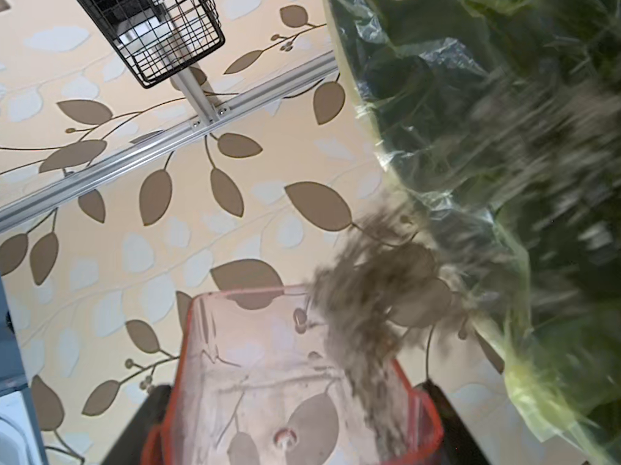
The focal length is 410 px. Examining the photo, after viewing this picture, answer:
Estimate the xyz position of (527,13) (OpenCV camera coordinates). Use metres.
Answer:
(0.085, -0.081, 0.156)

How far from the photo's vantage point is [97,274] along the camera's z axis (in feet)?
2.89

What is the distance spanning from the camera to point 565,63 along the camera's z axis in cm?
15.6

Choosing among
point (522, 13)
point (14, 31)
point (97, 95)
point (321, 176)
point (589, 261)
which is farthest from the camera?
point (321, 176)

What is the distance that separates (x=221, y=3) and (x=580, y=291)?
1.899ft

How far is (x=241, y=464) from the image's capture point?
80mm

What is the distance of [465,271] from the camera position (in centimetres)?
16.5

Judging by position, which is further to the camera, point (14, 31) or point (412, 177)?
point (14, 31)

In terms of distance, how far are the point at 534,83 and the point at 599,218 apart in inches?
2.11

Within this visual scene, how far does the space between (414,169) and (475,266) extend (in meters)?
0.04

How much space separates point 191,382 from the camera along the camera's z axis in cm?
9.3

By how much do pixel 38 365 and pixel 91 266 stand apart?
220mm

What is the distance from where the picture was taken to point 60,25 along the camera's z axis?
47.8cm

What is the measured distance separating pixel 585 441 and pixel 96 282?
0.93m

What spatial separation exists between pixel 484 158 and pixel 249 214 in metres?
0.73

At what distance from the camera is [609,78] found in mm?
152

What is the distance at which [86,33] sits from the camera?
0.51m

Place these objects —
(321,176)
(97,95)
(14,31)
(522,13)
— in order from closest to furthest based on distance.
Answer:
1. (522,13)
2. (14,31)
3. (97,95)
4. (321,176)

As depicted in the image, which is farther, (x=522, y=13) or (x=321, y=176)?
(x=321, y=176)

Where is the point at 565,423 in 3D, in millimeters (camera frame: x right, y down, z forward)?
(75, 52, 131)

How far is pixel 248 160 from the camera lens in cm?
86.5

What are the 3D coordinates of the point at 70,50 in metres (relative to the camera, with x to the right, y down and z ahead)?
(-0.329, -0.233, 0.526)

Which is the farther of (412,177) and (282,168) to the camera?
(282,168)
